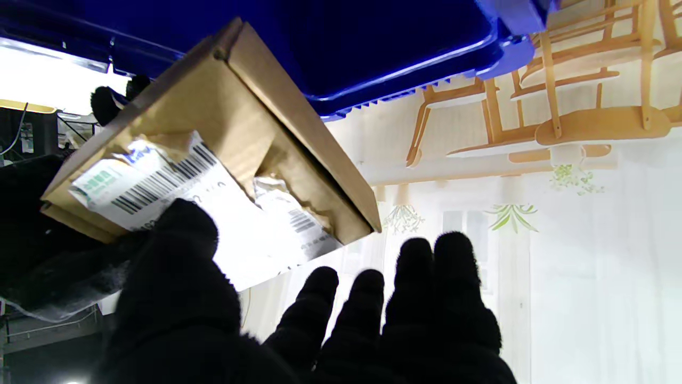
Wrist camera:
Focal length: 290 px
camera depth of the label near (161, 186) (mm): 116
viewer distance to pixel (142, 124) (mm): 100
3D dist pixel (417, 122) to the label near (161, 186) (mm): 644
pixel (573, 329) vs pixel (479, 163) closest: pixel (573, 329)
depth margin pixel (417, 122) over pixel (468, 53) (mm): 483
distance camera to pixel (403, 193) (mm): 653
